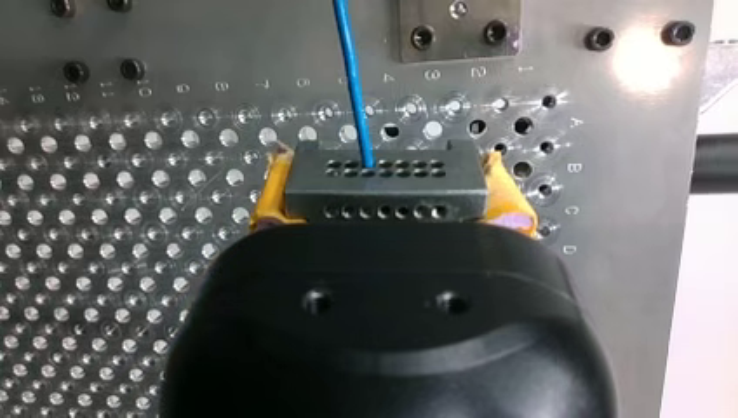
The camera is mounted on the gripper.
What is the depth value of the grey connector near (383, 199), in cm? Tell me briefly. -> The grey connector near (383, 199) appears at a camera distance of 12.1 centimetres.
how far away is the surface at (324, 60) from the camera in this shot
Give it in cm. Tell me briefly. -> The camera is separated from the surface at (324, 60) by 23.9 centimetres.
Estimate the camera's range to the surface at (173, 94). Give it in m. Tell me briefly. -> The z-distance from the camera to the surface at (173, 94) is 0.255 metres.
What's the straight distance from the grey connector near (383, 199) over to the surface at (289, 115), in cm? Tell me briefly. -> The distance separating the grey connector near (383, 199) and the surface at (289, 115) is roughly 14.2 centimetres.
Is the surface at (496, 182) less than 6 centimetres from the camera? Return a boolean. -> false
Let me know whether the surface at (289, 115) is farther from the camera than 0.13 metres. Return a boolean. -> true
